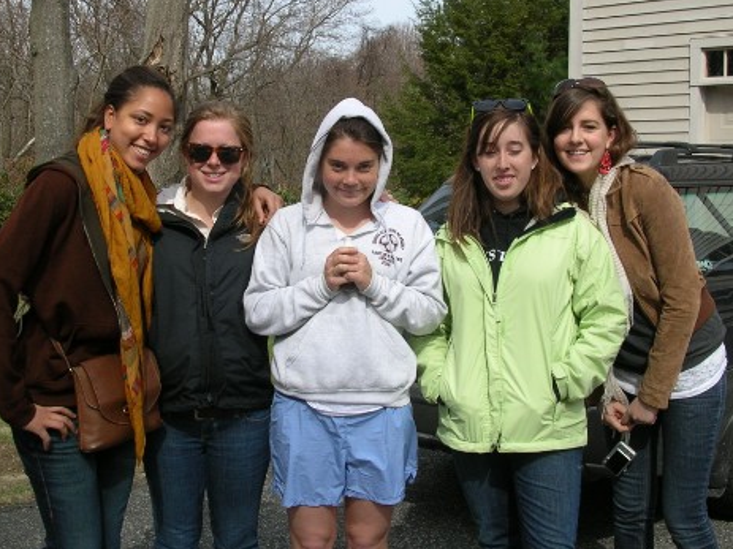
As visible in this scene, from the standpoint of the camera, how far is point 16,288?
271 cm

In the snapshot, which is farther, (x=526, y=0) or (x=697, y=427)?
(x=526, y=0)

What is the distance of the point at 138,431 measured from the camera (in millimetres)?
2846

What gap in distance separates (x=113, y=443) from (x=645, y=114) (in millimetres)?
9705

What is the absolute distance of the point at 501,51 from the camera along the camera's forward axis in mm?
18958

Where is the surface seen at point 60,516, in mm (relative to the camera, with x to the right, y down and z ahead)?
(-886, 702, 2853)

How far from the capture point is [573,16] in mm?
11876

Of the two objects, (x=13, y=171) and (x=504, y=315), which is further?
(x=13, y=171)

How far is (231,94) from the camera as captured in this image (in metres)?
31.1

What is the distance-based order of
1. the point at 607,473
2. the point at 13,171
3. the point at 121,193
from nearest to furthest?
the point at 121,193
the point at 607,473
the point at 13,171

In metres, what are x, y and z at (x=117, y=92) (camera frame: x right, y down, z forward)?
(-0.75, -0.55, 2.97)

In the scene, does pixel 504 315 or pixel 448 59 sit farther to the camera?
pixel 448 59

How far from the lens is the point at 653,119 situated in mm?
11313

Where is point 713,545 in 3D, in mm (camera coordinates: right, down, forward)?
(1140, 890, 3254)

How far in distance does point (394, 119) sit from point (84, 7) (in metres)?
8.60

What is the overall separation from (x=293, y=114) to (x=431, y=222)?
87.8ft

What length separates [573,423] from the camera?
9.69ft

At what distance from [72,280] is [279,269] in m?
0.60

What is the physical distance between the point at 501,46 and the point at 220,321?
16895mm

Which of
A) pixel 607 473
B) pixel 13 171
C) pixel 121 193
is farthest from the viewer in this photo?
pixel 13 171

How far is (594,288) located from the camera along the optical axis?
2.91 metres

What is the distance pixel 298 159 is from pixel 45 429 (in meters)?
28.4

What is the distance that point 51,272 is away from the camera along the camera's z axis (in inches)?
109
